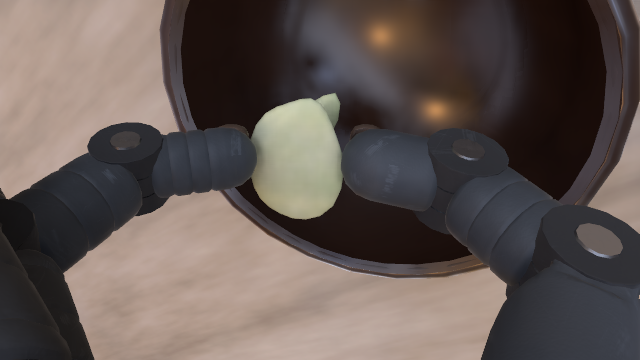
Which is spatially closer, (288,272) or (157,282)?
(288,272)

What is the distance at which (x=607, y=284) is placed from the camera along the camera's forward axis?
0.083 m

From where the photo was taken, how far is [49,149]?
1.183 feet

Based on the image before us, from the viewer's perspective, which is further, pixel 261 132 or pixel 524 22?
pixel 524 22

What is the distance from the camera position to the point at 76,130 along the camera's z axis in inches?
13.34

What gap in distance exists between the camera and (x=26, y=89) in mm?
329

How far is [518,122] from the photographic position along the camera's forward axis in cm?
20.4

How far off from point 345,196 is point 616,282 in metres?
0.164

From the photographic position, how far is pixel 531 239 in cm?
9.5

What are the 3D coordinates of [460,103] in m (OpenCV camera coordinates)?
(0.067, -0.037, 0.225)

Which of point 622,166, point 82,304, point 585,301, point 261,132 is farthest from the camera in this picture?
point 82,304

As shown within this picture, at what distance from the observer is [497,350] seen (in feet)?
0.251

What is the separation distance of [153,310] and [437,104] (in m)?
0.358

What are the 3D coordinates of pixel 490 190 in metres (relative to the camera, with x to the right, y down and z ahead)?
(0.037, 0.002, 0.102)

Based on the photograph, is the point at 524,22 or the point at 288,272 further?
the point at 288,272

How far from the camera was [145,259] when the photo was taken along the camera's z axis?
1.346 feet

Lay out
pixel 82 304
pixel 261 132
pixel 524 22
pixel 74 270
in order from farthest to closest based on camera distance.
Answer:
pixel 82 304
pixel 74 270
pixel 524 22
pixel 261 132

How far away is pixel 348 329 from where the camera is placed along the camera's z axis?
0.383m

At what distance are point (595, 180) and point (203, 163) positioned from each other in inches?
4.97

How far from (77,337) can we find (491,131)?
19.0 centimetres

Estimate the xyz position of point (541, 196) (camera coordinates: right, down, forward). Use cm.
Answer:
(4.8, 0.4, 10.1)

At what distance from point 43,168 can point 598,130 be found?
38.6cm

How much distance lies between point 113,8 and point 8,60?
0.106 m
